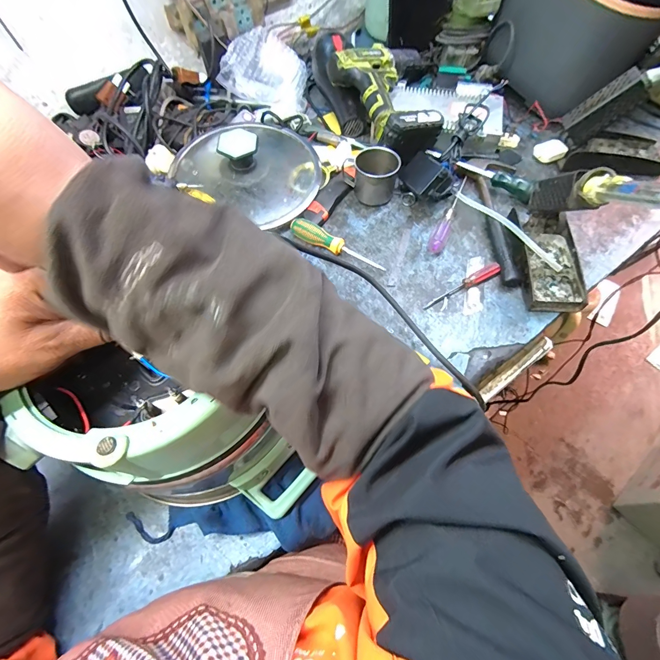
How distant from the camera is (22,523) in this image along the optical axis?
10.73 inches

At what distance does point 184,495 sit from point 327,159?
567 mm

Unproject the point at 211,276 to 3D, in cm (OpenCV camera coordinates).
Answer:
(-5.9, -2.6, 17.1)

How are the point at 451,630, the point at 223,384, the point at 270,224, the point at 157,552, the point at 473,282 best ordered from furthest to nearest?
the point at 270,224, the point at 473,282, the point at 157,552, the point at 223,384, the point at 451,630

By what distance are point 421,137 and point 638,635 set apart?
1.066m

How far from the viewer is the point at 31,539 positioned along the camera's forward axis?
10.89 inches

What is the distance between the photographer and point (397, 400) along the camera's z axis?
8.01 inches

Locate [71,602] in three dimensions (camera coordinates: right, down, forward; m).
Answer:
(-0.244, 0.257, 0.323)

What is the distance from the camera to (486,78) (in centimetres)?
66.9

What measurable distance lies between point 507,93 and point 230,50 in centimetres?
52.7

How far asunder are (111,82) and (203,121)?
6.92 inches

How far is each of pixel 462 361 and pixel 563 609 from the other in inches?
11.55

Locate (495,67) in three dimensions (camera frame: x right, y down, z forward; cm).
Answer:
(30.6, -48.7, 63.6)

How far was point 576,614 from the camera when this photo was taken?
148mm

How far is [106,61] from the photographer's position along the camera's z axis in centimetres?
63.5

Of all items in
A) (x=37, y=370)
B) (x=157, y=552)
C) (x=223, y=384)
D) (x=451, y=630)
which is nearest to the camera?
(x=451, y=630)

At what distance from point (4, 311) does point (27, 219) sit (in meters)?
0.119

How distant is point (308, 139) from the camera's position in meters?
0.636

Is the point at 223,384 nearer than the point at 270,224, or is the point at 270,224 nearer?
the point at 223,384

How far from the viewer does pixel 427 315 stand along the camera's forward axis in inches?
18.06

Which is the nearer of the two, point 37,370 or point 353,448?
point 353,448

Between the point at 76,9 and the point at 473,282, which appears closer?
the point at 473,282

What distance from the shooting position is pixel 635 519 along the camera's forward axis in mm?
977
